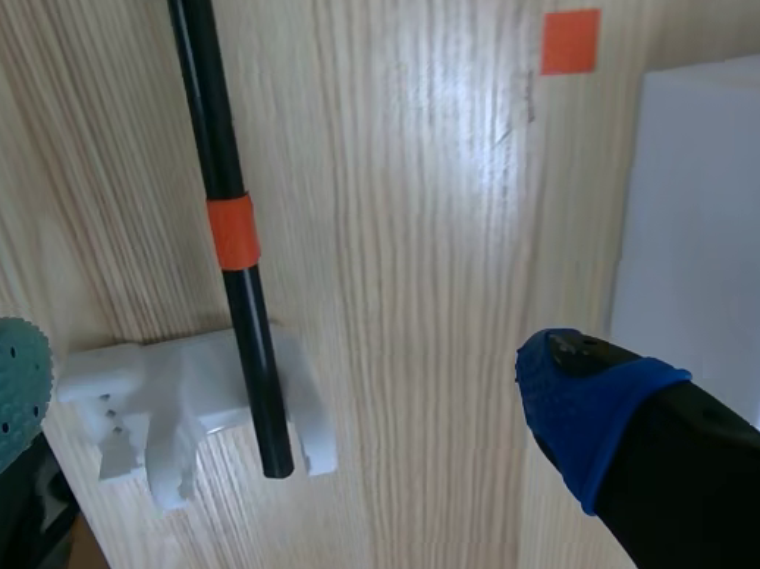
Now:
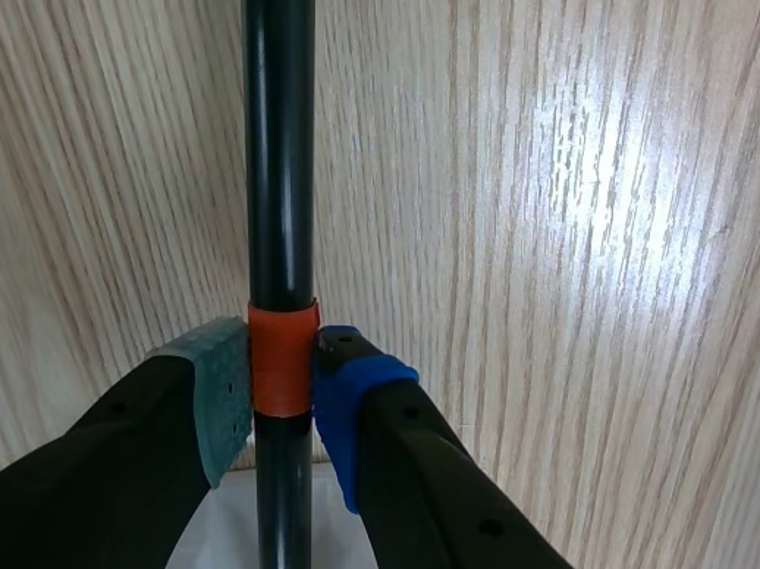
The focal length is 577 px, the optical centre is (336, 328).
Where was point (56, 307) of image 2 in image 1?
[60, 219]
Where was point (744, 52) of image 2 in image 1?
[497, 20]
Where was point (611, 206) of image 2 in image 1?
[431, 124]
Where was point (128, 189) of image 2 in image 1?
[108, 130]
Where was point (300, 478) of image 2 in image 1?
[245, 310]
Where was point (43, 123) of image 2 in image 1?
[46, 87]
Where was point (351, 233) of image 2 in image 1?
[263, 153]
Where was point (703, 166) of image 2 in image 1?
[485, 94]
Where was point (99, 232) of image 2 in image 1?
[88, 162]
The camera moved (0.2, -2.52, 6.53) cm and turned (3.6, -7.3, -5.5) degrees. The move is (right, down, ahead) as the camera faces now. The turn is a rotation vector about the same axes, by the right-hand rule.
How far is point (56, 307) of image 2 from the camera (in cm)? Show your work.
Same point in image 1: (60, 219)
Lens distortion: small
Without the rotation = (60, 219) rotated by (-3.6, 7.3, 5.5) degrees = (157, 240)
Shift in x = 157 - 56 = 101 px
Pixels from centre = 157 - 336 = -179 px
Depth = (focal length * move right - pixels from centre * move ahead) / shift = (577 * 0.2 - (-179) * 6.53) / 101 = (115.4 - (-1168.87)) / 101 = 1284.27 / 101 = 12.7 cm
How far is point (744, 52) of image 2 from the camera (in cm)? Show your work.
Same point in image 1: (497, 20)
Lens distortion: too large to triangulate
Estimated depth: about 11.1 cm
